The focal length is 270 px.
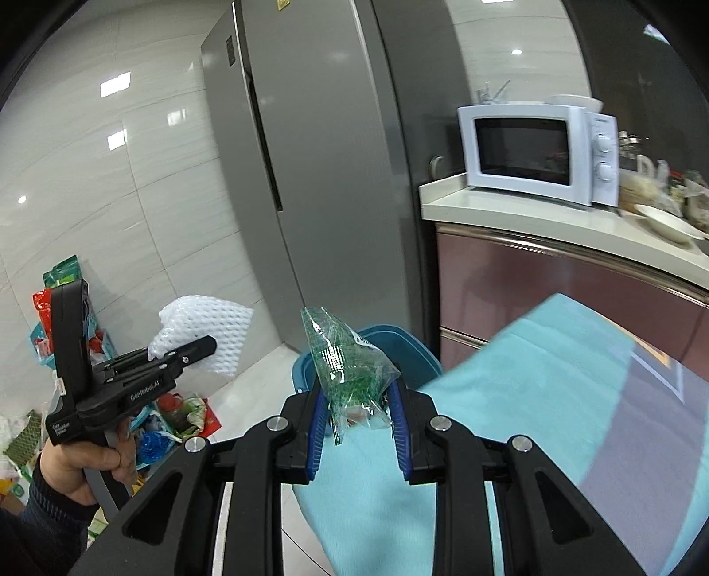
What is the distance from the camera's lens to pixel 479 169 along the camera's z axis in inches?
25.99

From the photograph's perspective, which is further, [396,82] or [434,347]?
[434,347]

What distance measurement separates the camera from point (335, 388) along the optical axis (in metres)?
0.110

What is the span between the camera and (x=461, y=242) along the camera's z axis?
0.619 m

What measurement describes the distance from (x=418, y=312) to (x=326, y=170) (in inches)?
18.94

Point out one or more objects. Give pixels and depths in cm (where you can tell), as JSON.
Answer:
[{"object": "net", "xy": [208, 328]}, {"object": "crumpled green plastic wrapper", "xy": [350, 363], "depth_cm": 11.6}]

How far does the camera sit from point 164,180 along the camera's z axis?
2.952ft

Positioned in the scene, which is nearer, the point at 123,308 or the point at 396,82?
the point at 396,82

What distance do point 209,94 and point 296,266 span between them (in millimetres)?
990

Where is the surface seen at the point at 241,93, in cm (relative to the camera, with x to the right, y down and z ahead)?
(-43.5, -80.6, 72.4)

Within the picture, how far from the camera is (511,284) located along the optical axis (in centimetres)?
57.0

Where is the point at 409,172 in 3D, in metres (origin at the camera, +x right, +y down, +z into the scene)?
(0.128, -0.328, 0.599)

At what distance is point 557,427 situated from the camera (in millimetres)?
191

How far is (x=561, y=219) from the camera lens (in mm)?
423

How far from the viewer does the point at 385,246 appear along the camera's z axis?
0.680 metres

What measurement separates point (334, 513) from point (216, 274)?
1.310 meters

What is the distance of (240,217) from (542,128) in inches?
49.70

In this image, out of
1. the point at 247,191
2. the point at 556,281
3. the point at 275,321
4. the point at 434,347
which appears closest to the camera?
the point at 556,281
